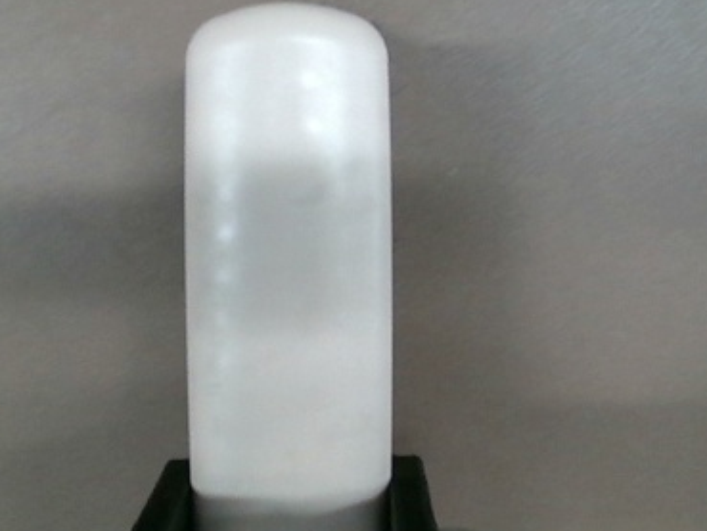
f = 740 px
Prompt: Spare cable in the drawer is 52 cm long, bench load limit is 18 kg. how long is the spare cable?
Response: The spare cable is 52 cm long.

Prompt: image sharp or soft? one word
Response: Soft

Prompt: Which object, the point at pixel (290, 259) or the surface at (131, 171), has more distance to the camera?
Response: The surface at (131, 171) is farther.

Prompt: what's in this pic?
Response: A smooth white object with a rounded top stands out against a plain grey-brown surface, with black gripper fingers at the bottom edge.

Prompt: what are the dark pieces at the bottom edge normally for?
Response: gripping objects

